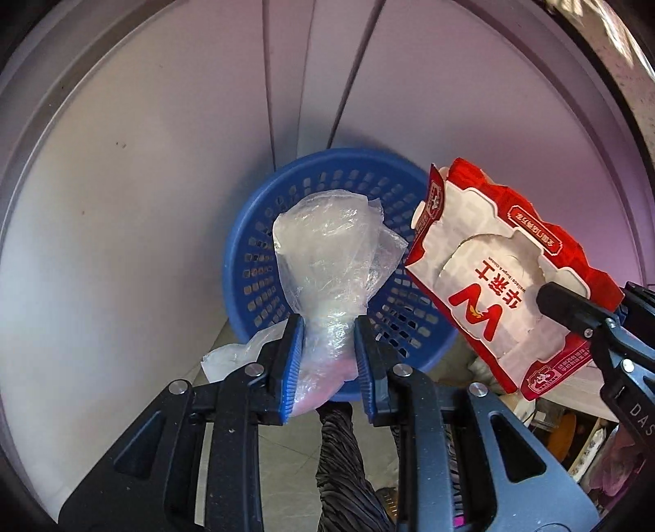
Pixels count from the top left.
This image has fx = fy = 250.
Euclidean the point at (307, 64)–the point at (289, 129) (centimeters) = 9
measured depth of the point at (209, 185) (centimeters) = 19
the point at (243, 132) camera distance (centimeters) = 18
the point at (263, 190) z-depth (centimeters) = 23
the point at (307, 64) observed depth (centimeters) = 18
